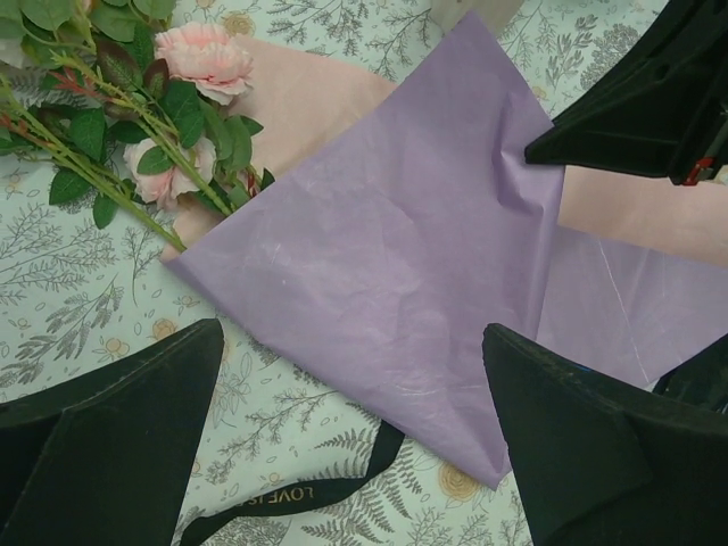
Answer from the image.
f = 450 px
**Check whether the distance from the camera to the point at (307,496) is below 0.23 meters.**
No

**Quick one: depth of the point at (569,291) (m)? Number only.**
0.415

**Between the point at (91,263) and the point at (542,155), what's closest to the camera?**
point at (542,155)

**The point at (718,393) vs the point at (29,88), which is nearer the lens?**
point at (29,88)

